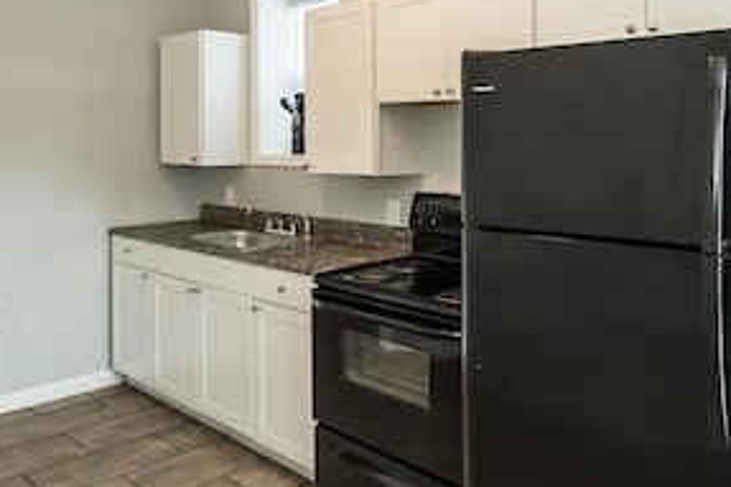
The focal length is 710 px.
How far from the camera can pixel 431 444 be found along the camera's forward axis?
2436 mm

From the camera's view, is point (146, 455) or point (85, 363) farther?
point (85, 363)

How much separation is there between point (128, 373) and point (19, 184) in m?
1.24

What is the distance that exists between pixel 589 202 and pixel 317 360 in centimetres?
134

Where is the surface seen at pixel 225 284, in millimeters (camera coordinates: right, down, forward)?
(-667, 181, 3288)

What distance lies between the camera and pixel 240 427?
3.33m

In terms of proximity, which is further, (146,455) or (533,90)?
(146,455)

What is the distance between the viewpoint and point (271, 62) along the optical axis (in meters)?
3.98

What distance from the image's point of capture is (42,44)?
369cm

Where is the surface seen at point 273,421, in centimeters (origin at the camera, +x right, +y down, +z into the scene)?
(-41, 76, 315)

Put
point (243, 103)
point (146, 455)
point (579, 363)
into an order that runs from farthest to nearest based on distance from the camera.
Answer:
point (243, 103) > point (146, 455) > point (579, 363)

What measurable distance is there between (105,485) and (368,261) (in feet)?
4.78

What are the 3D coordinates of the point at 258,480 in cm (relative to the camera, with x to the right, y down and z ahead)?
(-48, 100, 313)

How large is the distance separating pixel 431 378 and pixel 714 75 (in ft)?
4.10

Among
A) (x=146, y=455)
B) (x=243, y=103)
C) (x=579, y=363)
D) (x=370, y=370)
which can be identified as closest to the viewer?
(x=579, y=363)

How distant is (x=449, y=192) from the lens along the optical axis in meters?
3.11

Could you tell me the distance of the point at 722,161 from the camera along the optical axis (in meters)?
1.68

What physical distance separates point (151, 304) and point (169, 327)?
21cm

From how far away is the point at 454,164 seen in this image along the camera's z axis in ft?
10.1

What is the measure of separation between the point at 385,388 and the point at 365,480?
0.37 m

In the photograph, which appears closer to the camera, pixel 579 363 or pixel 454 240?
pixel 579 363

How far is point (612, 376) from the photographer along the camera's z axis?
1.89m

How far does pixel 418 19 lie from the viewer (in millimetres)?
2788
